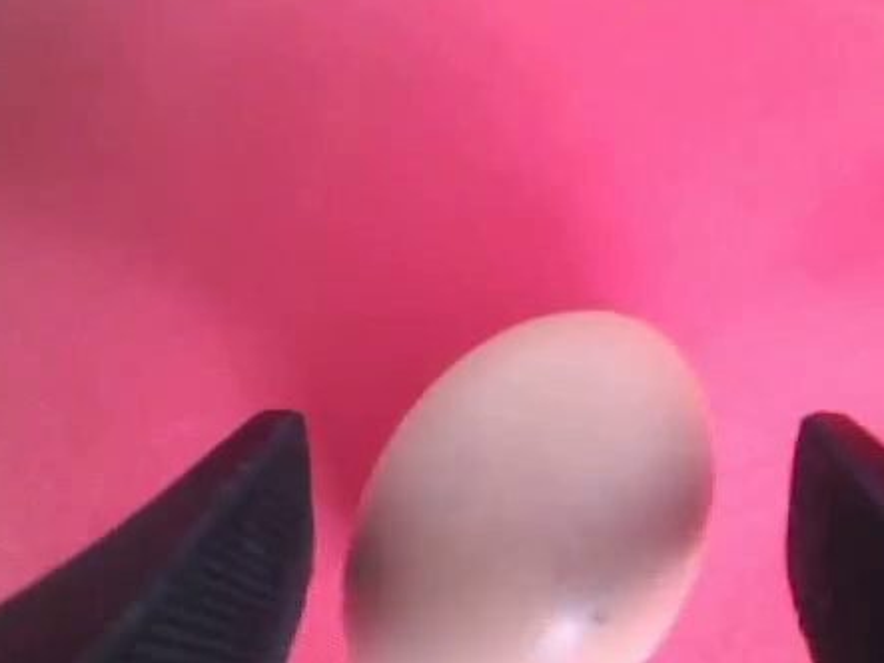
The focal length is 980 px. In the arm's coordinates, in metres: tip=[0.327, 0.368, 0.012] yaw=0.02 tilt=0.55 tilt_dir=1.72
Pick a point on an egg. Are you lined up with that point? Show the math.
Egg: pixel (531, 522)
Spot straight below the gripper: (560, 485)
Gap right in the picture ≈ -0.003 m
Gap up in the picture ≈ -0.003 m
Picture right, in the arm's axes = (cos(yaw), sin(yaw)) = (cos(0.02), sin(0.02)) = (1.000, 0.020)
Picture up, in the arm's axes = (-sin(yaw), cos(yaw)) = (-0.020, 1.000)
Move = gap right × picture right + gap up × picture up = -0.003 × (1.000, 0.020) + (-0.003) × (-0.020, 1.000) = (-0.003, -0.003) m
Goal = tip + move = (0.327, 0.368) + (-0.003, -0.003) = (0.324, 0.365) m
Distance to move = √((-0.003)² + (-0.003)²) = 0.004 m
Lined up (within 0.02 m)? 0.004 < 0.02, so yes
